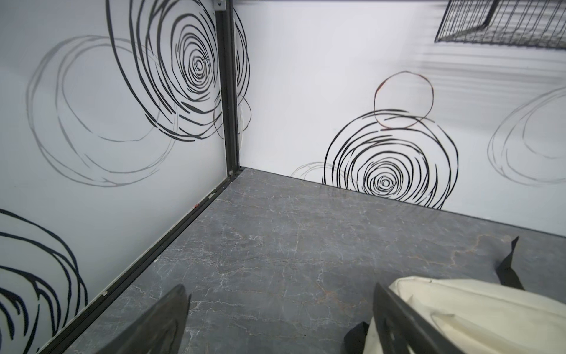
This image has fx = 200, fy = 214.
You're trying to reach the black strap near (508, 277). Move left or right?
Right.
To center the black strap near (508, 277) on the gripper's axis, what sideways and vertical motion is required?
Right: 35.5 cm, then down: 17.9 cm.
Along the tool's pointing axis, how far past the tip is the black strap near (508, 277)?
14.8 cm.
